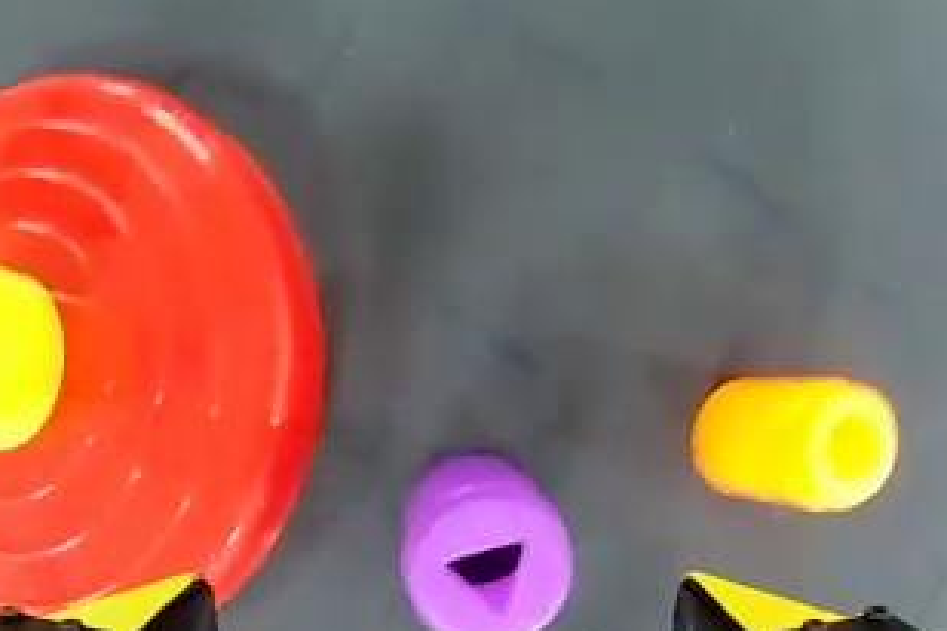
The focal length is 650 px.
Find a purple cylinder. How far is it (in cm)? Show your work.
Position in the image: (485, 546)
Edges: (403, 551), (571, 551)
Apparent span = 571 − 403 = 168 px
True span ≈ 3.1 cm
Distance = focal length × true span / apparent span = 650 × 3.1 / 168 = 12.0 cm
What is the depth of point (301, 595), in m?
0.164
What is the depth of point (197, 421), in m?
0.142
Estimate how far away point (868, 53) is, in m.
0.182
